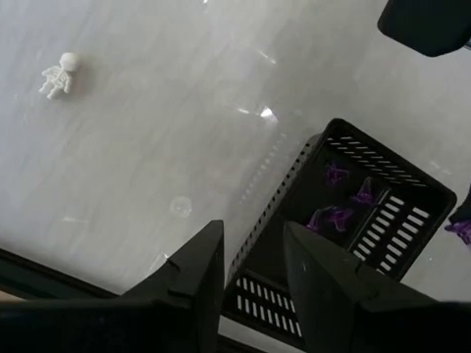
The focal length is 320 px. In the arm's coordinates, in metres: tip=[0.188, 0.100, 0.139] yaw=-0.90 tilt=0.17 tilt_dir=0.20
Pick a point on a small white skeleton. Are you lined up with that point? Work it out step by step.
Small white skeleton: at (59, 81)
Where the gripper would land: (226, 167)
Gap right in the picture ≈ -0.116 m
Gap up in the picture ≈ 0.065 m
Picture right, in the arm's axes = (cos(yaw), sin(yaw)) = (cos(-0.90), sin(-0.90)) = (0.622, -0.783)
Picture up, in the arm's axes = (-sin(yaw), cos(yaw)) = (0.783, 0.622)
Move = gap right · picture right + gap up · picture up = -0.116 · (0.622, -0.783) + 0.065 · (0.783, 0.622) = (-0.021, 0.131) m
New position = tip + move = (0.188, 0.100) + (-0.021, 0.131) = (0.167, 0.231) m
Length of the move = √((-0.021)² + 0.131²) = 0.133 m
Lined up (within 0.02 m)? 0.133 ≥ 0.02, so no
